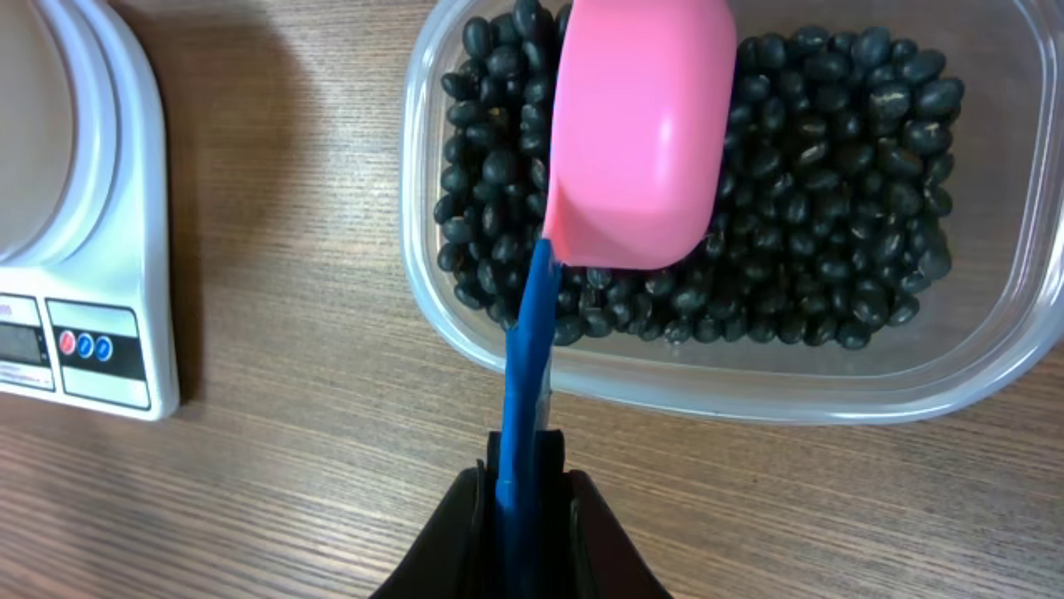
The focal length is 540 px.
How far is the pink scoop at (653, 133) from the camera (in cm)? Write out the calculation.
Physical size ≈ 3.8 cm
Opposite edges: (552, 125), (721, 139)
Size in pixels = √((721 − 552)² + (139 − 125)²) = 170 px
Depth = focal length × physical size / size in pixels = 540 × 3.8 / 170 = 12.1 cm
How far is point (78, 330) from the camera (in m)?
0.280
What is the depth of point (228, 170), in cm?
26.5
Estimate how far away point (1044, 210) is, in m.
0.113
